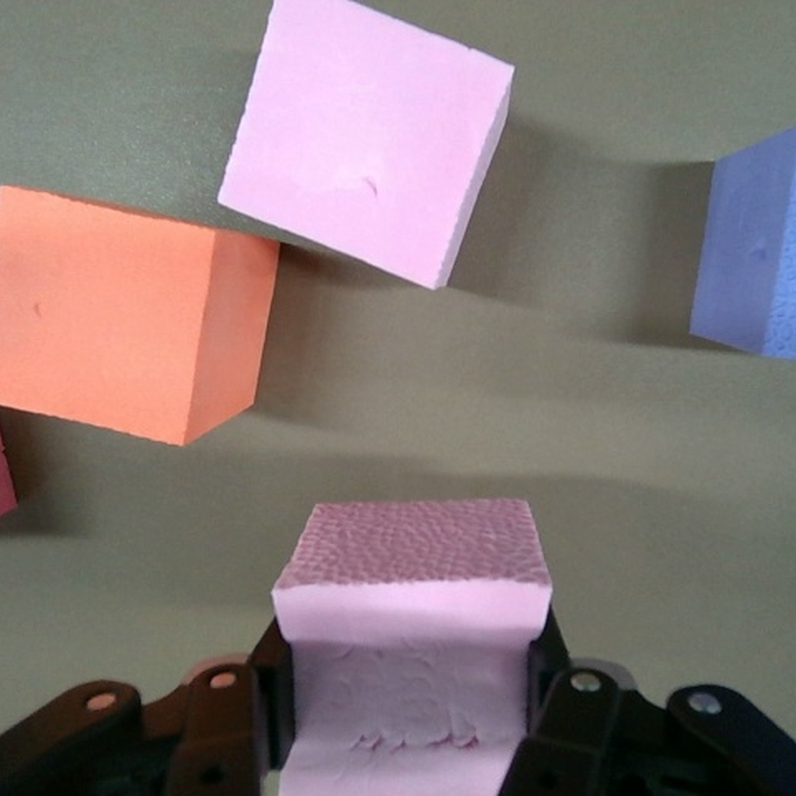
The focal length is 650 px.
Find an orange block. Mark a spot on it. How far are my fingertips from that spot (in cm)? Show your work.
Where the fingertips would meet: at (417, 648), depth ≈ 16.4 cm
Orange block: at (130, 314), depth ≈ 17.6 cm
Ahead = object depth - fingertip depth = 17.6 - 16.4 = 1.2 cm
Right of the fingertips ≈ -8.0 cm
Down from the fingertips ≈ -8.7 cm
Straight-line distance = √(ahead² + right² + down²) = √(1.2² + (-8.0)² + (-8.7)²) = 11.9 cm
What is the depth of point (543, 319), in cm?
23.3
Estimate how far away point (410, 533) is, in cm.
15.4
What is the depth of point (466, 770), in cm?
13.6
